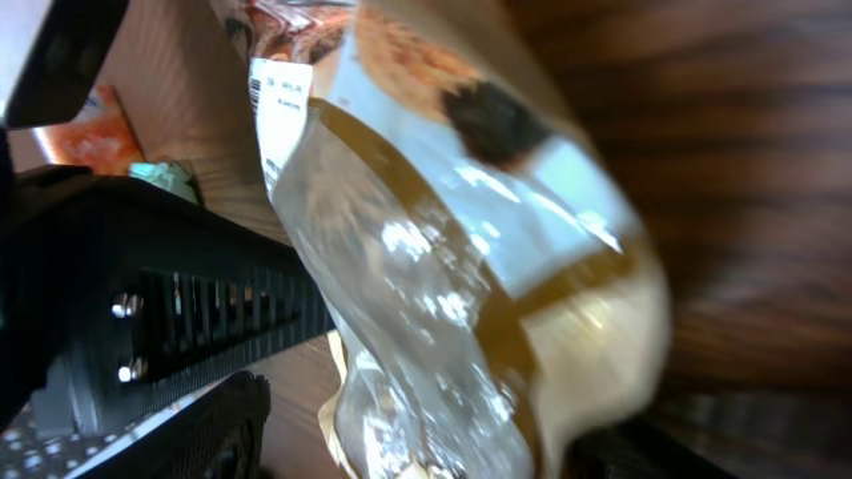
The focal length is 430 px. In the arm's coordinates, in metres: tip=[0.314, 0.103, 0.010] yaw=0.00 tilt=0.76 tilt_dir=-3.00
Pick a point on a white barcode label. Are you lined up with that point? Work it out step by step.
White barcode label: pixel (280, 79)
Spot straight below the gripper: (488, 338)
Gap right in the image ≈ -0.044 m
Gap up in the image ≈ 0.061 m
Image right, in the arm's axes = (cos(yaw), sin(yaw)) = (cos(0.00), sin(0.00)) = (1.000, 0.000)
Image up, in the arm's axes = (-sin(yaw), cos(yaw)) = (0.000, 1.000)
Move = gap right · image right + gap up · image up = -0.044 · (1.000, 0.000) + 0.061 · (0.000, 1.000) = (-0.044, 0.061) m
Goal = tip + move = (0.314, 0.103) + (-0.044, 0.061) = (0.270, 0.164) m
Distance to move = √((-0.044)² + 0.061²) = 0.075 m
Lined up (within 0.02 m)? 0.075 ≥ 0.02, so no
